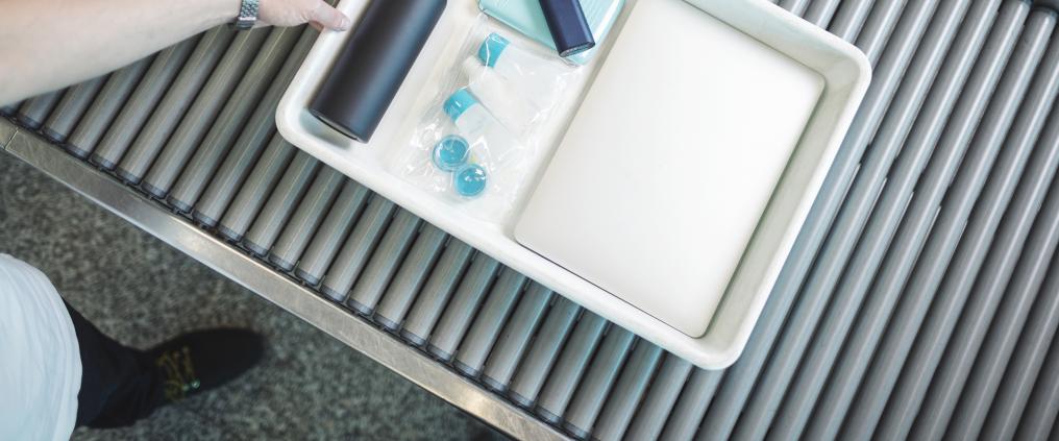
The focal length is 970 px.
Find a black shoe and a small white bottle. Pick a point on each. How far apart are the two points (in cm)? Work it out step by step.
Black shoe: at (203, 361), depth ~ 161.1 cm
Small white bottle: at (524, 70), depth ~ 104.8 cm
Gap in the image plane ~ 66.9 cm
Depth gap = 161.1 - 104.8 = 56.3 cm
Distance = sqrt(gap in the image plane**2 + depth gap**2) = sqrt(66.9**2 + 56.3**2) = 87.4 cm
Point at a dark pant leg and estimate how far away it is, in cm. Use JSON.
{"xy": [112, 380], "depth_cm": 140.5}
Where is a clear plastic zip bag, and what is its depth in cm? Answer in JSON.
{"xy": [487, 123], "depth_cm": 102.8}
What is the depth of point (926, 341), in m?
1.10
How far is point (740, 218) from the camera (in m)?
1.00
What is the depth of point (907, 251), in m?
1.10
